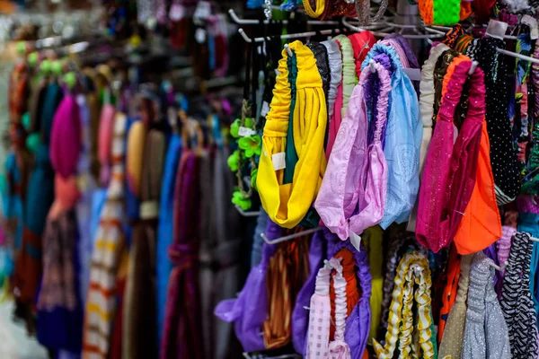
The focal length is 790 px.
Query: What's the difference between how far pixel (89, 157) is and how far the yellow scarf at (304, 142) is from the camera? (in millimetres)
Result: ~651 mm
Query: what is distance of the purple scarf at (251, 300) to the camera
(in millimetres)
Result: ~1209 mm
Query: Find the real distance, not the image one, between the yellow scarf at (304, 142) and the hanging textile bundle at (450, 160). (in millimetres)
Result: ~189 mm
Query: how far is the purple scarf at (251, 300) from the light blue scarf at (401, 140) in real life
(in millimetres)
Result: ~378 mm
